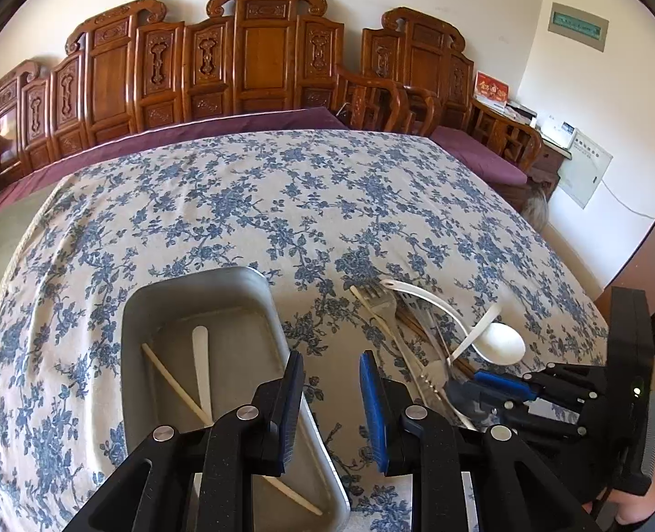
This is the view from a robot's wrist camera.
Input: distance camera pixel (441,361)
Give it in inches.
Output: 9.3 in
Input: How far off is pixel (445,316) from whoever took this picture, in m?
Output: 0.279 m
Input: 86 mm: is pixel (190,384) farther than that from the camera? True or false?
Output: True
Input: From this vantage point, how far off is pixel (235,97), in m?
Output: 1.006 m
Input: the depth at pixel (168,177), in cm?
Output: 41.7 cm
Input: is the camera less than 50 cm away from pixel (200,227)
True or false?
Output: True
